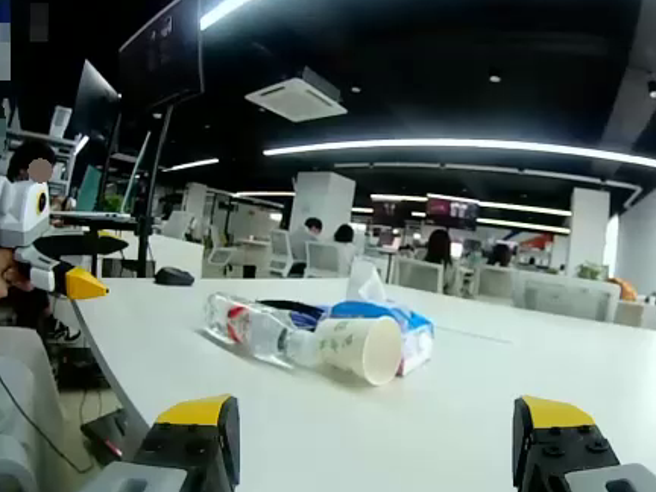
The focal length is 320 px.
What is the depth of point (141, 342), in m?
0.30
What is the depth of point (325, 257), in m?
3.37
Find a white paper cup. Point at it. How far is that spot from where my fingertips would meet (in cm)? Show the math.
Where the fingertips would meet: pixel (397, 390), depth ~ 12.8 cm
White paper cup: pixel (356, 345), depth ~ 32.6 cm
Ahead = object depth - fingertip depth = 32.6 - 12.8 = 19.8 cm
Right of the fingertips ~ -2.6 cm
Down from the fingertips ~ 3.5 cm
Straight-line distance = sqrt(ahead**2 + right**2 + down**2) = sqrt(19.8**2 + (-2.6)**2 + 3.5**2) = 20.3 cm
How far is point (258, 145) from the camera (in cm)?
473.5
